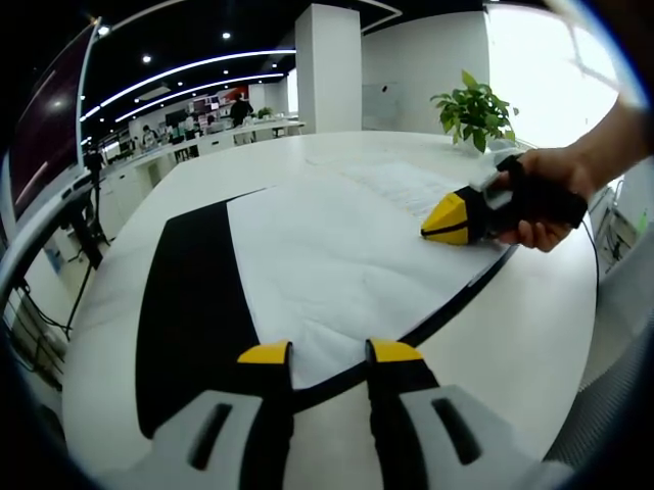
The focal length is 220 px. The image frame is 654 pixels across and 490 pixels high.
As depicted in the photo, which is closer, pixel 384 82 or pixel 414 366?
pixel 414 366

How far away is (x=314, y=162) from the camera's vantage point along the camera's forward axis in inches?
18.43

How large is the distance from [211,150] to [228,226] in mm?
2113

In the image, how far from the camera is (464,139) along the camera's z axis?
26.14 inches

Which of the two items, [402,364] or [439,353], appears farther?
[439,353]

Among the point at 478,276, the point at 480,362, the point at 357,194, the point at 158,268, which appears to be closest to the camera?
the point at 480,362

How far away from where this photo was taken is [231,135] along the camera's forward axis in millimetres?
1845

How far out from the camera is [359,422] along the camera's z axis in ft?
0.276

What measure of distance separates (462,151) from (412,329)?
0.904m

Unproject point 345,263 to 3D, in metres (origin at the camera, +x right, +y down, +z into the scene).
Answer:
(0.014, 0.016, 0.181)

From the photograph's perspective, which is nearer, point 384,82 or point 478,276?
point 478,276

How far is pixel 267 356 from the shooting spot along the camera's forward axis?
90 mm

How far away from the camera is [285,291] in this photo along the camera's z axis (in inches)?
6.28

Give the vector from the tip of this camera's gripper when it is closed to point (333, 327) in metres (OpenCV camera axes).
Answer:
(-0.001, -0.005, 0.017)

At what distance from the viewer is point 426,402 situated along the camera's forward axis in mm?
50

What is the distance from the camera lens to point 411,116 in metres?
2.483

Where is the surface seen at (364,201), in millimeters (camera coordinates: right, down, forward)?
(45, -56, 268)

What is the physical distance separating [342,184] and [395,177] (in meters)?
0.100

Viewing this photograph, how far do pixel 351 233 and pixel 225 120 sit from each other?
14.689 feet

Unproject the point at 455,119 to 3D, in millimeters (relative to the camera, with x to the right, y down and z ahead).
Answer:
(508, -506, 649)

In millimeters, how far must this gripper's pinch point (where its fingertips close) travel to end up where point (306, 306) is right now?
40

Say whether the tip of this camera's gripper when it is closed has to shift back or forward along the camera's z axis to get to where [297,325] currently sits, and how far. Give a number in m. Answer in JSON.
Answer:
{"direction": "forward", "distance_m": 0.019}

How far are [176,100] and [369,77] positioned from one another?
5.701m

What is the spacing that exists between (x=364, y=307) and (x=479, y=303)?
9.9 centimetres

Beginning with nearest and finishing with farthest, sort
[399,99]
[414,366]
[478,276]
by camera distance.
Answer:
[414,366] < [478,276] < [399,99]

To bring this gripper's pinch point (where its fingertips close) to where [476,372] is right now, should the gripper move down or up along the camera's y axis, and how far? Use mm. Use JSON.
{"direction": "down", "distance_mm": 23}

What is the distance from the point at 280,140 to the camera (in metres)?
0.844
